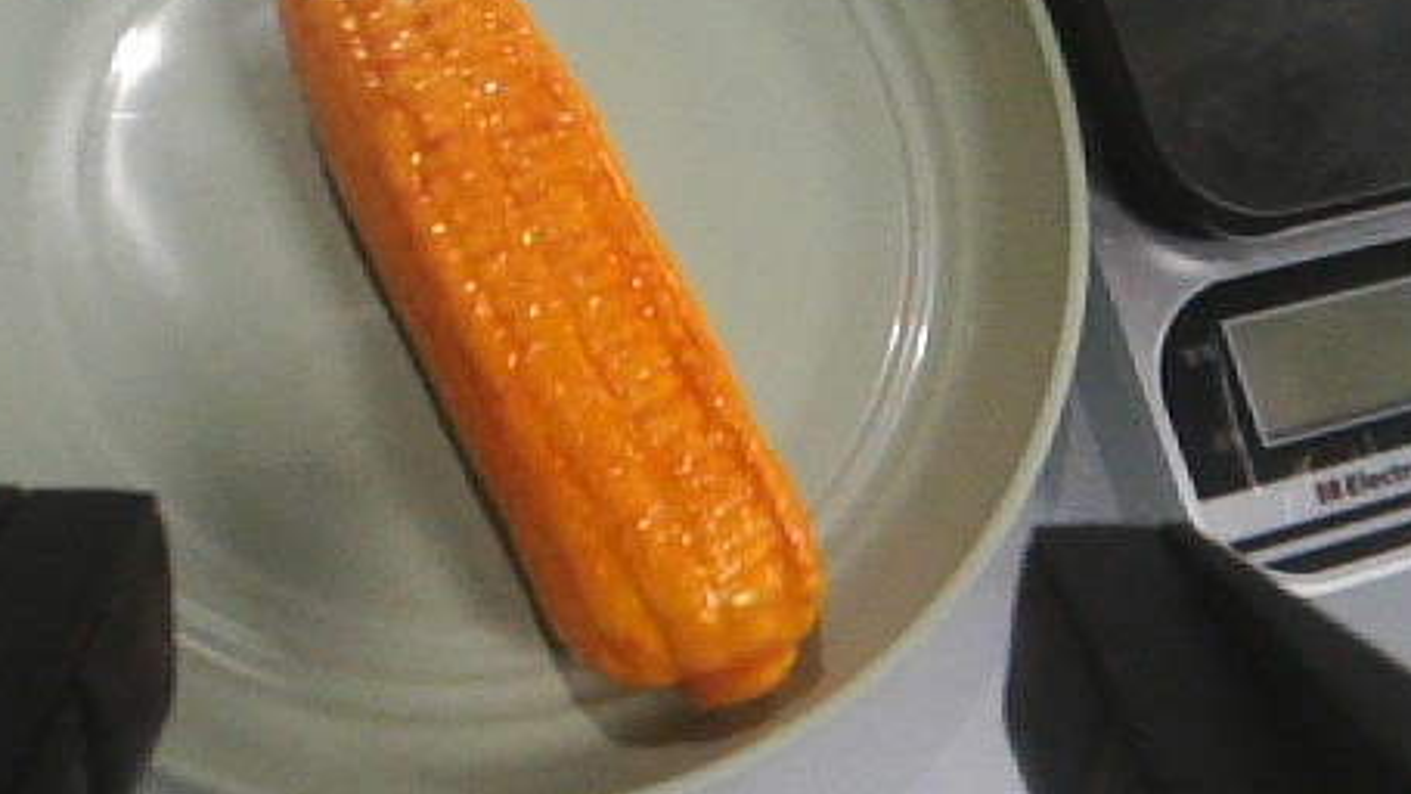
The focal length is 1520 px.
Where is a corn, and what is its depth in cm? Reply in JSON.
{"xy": [578, 370], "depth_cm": 20.9}
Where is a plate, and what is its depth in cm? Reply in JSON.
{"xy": [66, 265], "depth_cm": 23.9}
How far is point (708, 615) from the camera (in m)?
0.20
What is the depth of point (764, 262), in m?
0.26
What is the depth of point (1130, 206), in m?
0.26
